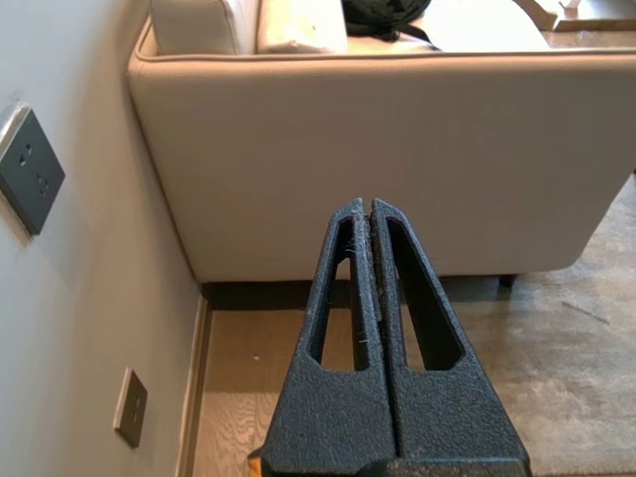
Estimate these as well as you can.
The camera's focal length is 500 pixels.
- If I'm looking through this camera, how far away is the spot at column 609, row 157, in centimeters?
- about 85.1 centimeters
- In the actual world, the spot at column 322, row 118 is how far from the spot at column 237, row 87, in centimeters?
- about 13.6 centimeters
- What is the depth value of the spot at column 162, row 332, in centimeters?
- about 86.5 centimeters
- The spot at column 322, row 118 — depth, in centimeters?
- about 76.8 centimeters
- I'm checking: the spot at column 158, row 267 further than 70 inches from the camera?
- no
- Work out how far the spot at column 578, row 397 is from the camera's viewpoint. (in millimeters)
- about 1075 millimeters
